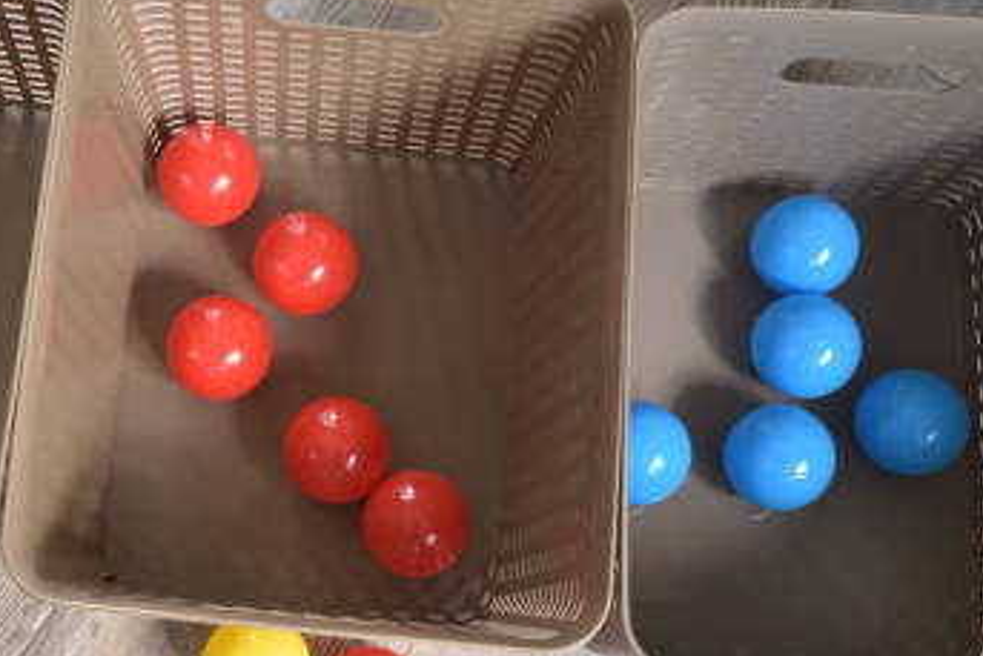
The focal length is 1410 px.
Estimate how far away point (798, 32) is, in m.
0.739
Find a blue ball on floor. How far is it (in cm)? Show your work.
Pixel: (780, 456)
Endpoints: (723, 448), (835, 468)
Size in the image = √((835 − 723)² + (468 − 448)²) = 114 px
Real size ≈ 6.5 cm
Depth = focal length × real size / size in the image = 1410 × 6.5 / 114 = 80.4 cm
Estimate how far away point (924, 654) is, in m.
0.835
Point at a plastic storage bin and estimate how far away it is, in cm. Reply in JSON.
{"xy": [419, 328], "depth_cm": 85.7}
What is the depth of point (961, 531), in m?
0.851
